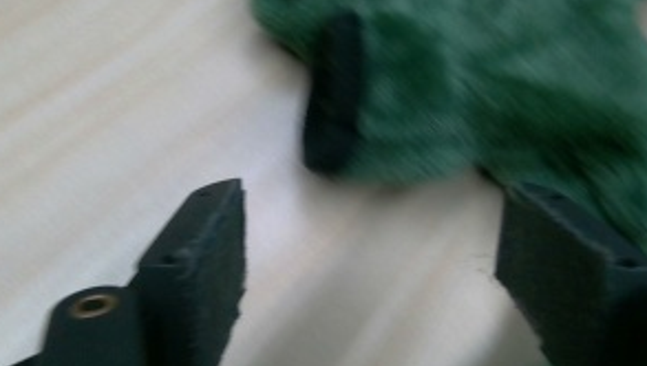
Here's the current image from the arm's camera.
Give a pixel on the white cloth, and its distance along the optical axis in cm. No white cloth in this image.
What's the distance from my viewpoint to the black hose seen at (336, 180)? Not in this picture.
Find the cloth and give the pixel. (548, 87)
